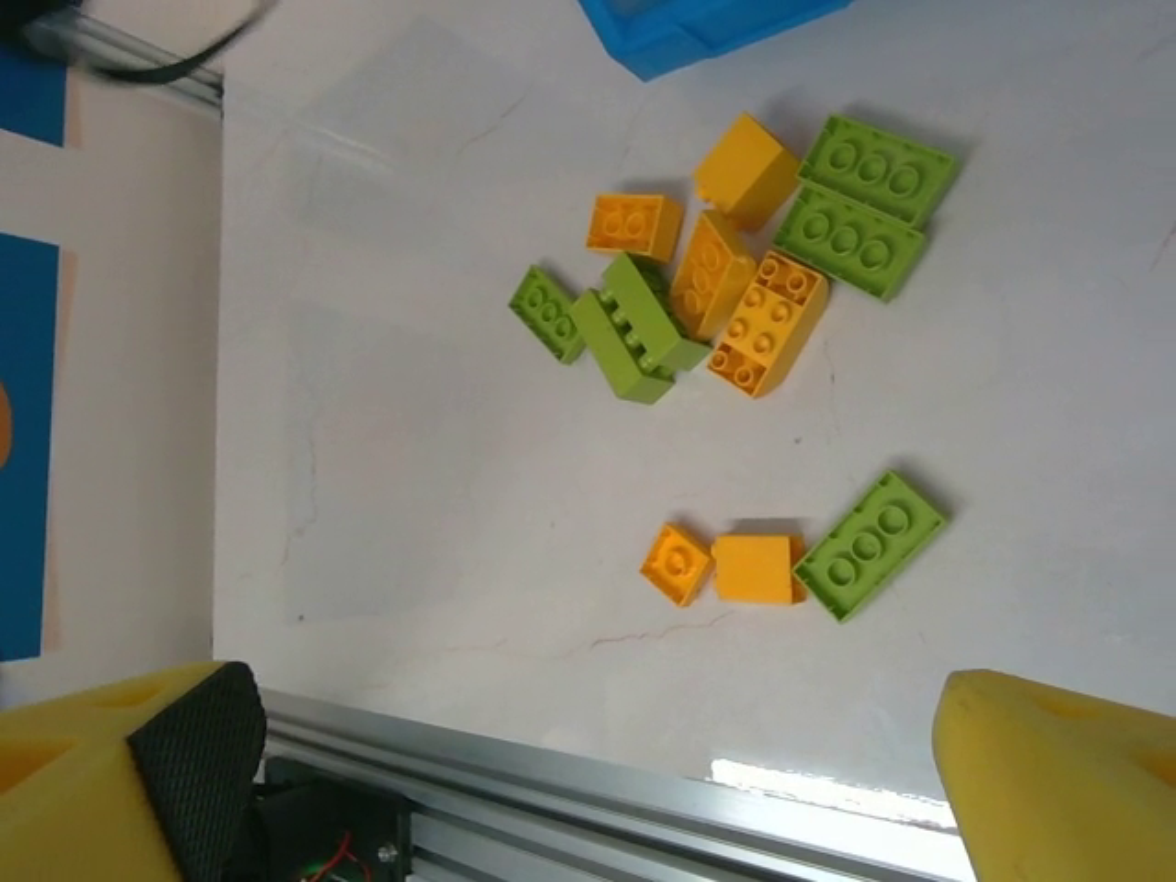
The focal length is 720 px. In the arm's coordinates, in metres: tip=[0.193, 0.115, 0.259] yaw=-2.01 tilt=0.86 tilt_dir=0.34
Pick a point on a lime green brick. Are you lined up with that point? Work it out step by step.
Lime green brick: pixel (618, 353)
Going straight down, the gripper lands at: (991, 576)
Offset right in the image: about -0.162 m
Offset up in the image: about 0.107 m
Image right, in the arm's axes = (cos(yaw), sin(yaw)) = (cos(-2.01), sin(-2.01)) = (-0.425, -0.905)
Image up, in the arm's axes = (-sin(yaw), cos(yaw)) = (0.905, -0.425)
Move = offset right * image right + offset up * image up = -0.162 * (-0.425, -0.905) + 0.107 * (0.905, -0.425) = (0.166, 0.101) m
New position = tip + move = (0.193, 0.115) + (0.166, 0.101) = (0.359, 0.216) m
Length of the move = sqrt(0.166^2 + 0.101^2) = 0.194 m
Lined up (within 0.02 m)? 0.194 >= 0.02, so no
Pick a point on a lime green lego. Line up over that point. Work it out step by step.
Lime green lego: pixel (879, 169)
Going straight down, the gripper lands at: (991, 576)
Offset right in the image: about -0.033 m
Offset up in the image: about 0.176 m
Image right, in the arm's axes = (cos(yaw), sin(yaw)) = (cos(-2.01), sin(-2.01)) = (-0.425, -0.905)
Image up, in the arm's axes = (-sin(yaw), cos(yaw)) = (0.905, -0.425)
Move = offset right * image right + offset up * image up = -0.033 * (-0.425, -0.905) + 0.176 * (0.905, -0.425) = (0.173, -0.045) m
New position = tip + move = (0.193, 0.115) + (0.173, -0.045) = (0.366, 0.070) m
Length of the move = sqrt(0.173^2 + (-0.045)^2) = 0.179 m
Lined up before moving (within 0.02 m)? 0.179 >= 0.02, so no
